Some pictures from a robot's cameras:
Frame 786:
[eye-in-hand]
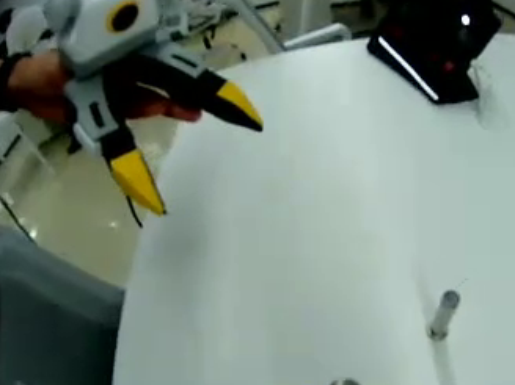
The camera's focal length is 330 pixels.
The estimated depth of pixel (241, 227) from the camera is 32 centimeters.
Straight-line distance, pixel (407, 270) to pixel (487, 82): 35 centimeters.
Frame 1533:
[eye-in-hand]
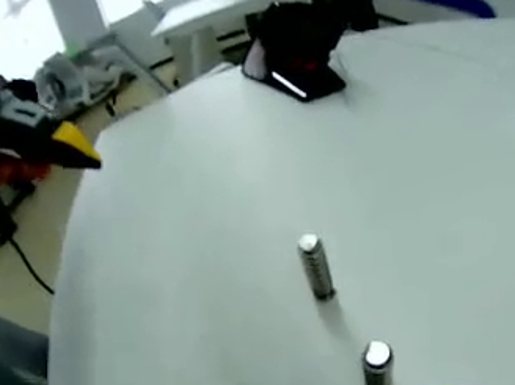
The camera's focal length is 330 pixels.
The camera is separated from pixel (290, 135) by 39 centimeters.
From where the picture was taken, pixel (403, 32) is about 61 centimeters away.
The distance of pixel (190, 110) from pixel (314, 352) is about 46 centimeters.
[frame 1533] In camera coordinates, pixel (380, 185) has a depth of 28 centimeters.
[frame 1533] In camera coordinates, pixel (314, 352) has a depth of 19 centimeters.
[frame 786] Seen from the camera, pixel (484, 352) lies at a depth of 17 centimeters.
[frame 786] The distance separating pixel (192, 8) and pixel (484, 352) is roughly 268 centimeters.
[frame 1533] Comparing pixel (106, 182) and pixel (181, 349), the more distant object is pixel (106, 182).
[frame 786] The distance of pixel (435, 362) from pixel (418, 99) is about 33 centimeters.
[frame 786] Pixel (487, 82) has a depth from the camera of 38 centimeters.
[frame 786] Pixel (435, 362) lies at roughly 18 centimeters from the camera.
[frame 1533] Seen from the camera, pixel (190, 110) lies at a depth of 55 centimeters.
